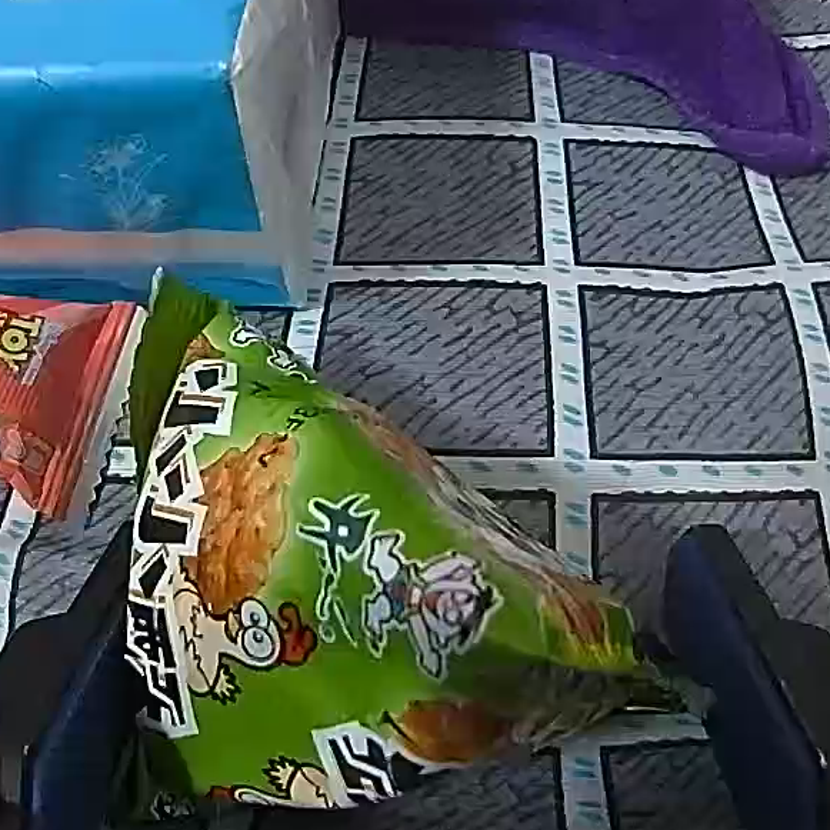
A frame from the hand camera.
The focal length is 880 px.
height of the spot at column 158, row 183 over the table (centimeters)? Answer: Its height is 3.4 cm.
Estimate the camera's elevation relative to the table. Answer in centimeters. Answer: The camera is at 11.0 cm.
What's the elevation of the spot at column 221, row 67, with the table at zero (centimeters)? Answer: Its height is 5.2 cm.
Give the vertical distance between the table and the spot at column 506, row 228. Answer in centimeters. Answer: It's 0.0 cm up.
